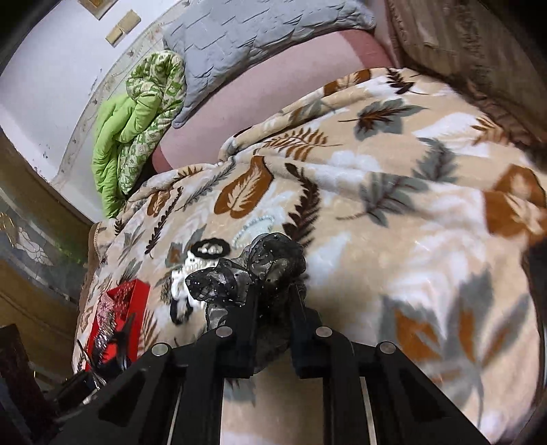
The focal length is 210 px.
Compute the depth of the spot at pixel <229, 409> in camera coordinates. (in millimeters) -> 158 mm or so.
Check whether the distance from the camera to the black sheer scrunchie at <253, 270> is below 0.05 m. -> No
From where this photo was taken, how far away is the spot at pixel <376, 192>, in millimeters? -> It's about 194 mm away.
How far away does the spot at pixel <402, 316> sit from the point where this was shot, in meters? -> Close to 0.131 m.
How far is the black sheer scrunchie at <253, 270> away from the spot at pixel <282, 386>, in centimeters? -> Looks like 11.7 cm.
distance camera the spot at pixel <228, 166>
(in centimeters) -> Depth: 47.9 cm.
